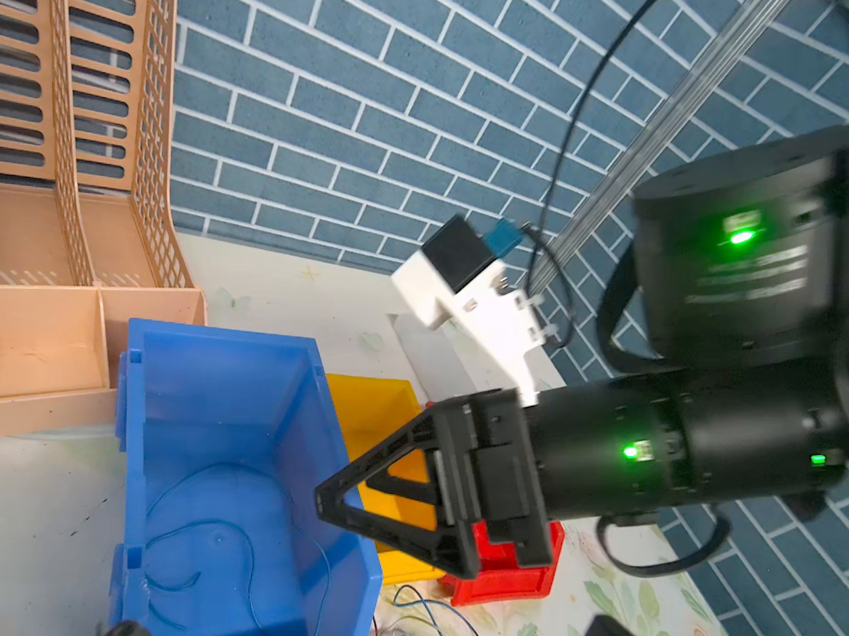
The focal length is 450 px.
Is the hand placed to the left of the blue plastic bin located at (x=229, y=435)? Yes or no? No
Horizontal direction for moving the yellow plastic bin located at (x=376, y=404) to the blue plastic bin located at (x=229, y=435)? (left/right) left
